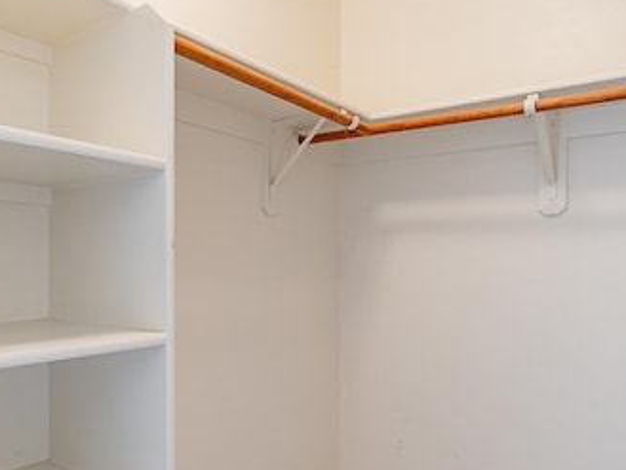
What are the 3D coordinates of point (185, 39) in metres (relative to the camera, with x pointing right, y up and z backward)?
(-0.26, 0.39, -1.05)

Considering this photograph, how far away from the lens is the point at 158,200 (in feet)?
3.14

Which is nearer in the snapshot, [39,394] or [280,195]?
[39,394]

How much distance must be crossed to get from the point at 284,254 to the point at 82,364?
921 millimetres

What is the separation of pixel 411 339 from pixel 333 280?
38cm

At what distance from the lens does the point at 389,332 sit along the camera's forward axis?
204cm

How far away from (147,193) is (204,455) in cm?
93

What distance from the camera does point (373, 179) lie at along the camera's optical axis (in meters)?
2.10

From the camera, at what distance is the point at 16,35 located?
1.06 meters

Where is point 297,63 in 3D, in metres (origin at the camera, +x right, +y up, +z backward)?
(-0.07, 0.62, -1.95)

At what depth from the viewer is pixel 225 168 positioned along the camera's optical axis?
1.63m

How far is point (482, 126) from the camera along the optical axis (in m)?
1.87

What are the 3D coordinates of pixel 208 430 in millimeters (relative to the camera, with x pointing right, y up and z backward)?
(-324, -596, -1547)

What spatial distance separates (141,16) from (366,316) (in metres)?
1.43

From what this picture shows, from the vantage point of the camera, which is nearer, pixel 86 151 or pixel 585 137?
pixel 86 151

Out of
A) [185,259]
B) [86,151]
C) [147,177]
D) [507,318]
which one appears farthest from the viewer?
[507,318]

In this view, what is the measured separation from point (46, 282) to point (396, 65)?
4.95ft

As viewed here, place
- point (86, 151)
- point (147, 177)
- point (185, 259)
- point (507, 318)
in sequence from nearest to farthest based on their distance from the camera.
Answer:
point (86, 151) → point (147, 177) → point (185, 259) → point (507, 318)

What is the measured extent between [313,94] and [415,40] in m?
0.76

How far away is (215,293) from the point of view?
1.59 m

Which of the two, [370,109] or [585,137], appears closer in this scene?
[585,137]

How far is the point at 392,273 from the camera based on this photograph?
2.05m

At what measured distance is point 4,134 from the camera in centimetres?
72
